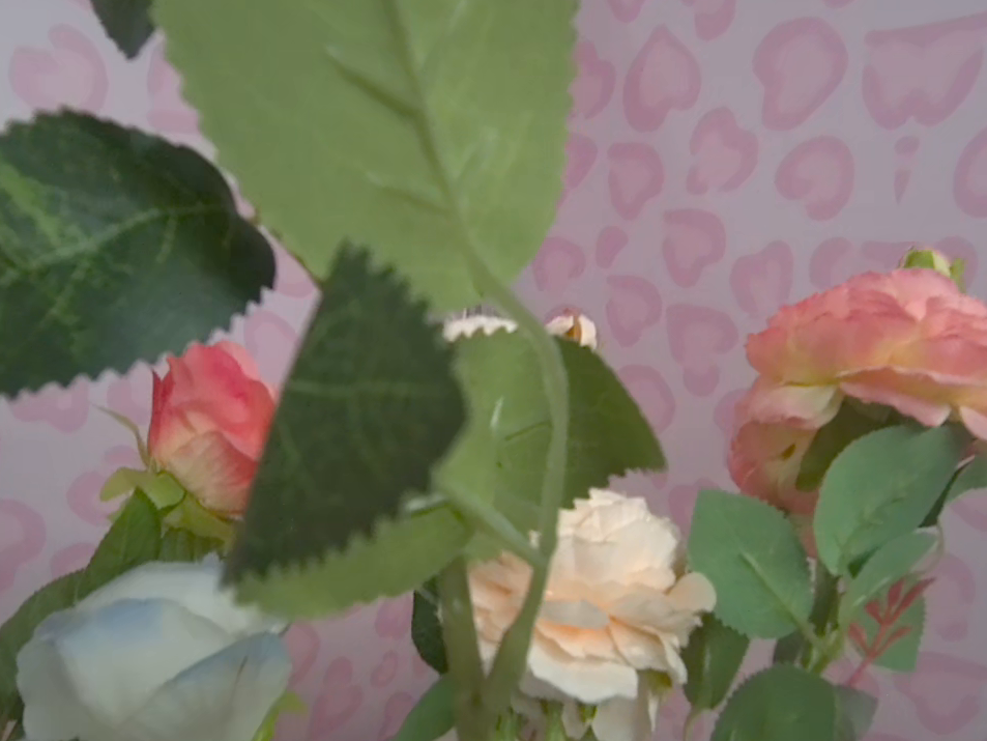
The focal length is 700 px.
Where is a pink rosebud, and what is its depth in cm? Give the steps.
Position in the image: (210, 394)
Opposite edges: (185, 487), (230, 342)
Apparent size = sqrt((230 - 185)^2 + (487 - 342)^2) = 152 px
Actual size: about 5.3 cm
Distance from the camera = focal length * actual size / apparent size = 700 * 5.3 / 152 = 24.4 cm
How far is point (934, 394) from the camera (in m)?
0.18
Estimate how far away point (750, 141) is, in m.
0.56
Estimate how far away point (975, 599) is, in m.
0.51
